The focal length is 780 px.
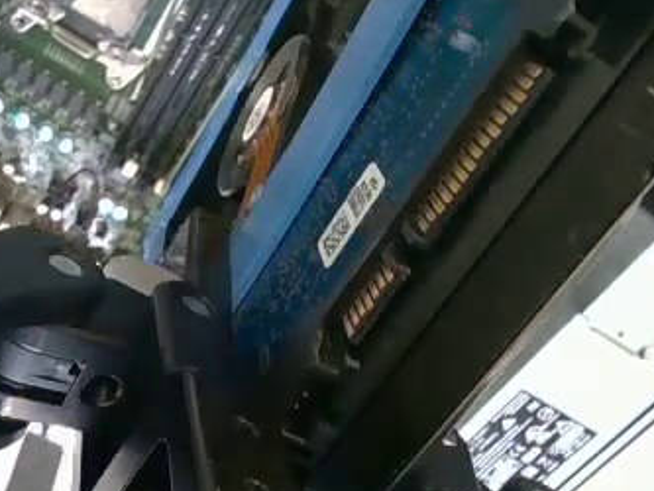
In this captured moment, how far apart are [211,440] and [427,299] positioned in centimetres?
3.4

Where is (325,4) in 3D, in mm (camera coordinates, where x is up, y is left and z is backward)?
(49, 1, -164)

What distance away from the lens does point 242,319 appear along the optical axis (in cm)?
12.9

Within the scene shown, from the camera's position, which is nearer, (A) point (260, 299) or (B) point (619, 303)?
(A) point (260, 299)

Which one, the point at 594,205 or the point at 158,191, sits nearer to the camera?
the point at 594,205

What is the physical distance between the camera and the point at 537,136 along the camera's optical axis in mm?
96

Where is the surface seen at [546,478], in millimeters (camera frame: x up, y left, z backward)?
(-116, -109, -389)

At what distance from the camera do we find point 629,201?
0.312 feet

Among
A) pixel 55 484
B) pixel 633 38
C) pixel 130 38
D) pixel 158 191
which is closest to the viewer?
pixel 633 38

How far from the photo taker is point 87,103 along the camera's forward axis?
0.431m

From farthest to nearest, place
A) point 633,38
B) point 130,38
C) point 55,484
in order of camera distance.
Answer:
point 55,484 > point 130,38 > point 633,38

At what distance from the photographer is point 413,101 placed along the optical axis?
11.2cm

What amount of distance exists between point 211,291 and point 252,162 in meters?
0.040

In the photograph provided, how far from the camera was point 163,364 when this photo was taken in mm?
100

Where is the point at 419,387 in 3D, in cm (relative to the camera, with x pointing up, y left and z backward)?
(-1.9, -1.2, -10.5)

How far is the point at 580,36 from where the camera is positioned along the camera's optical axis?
93mm

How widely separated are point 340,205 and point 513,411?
10.88 inches

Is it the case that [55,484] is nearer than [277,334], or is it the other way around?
[277,334]

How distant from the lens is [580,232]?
0.097 metres

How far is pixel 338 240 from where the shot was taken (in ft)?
0.375

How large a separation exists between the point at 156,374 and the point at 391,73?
5.6 cm

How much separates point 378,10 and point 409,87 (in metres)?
0.020
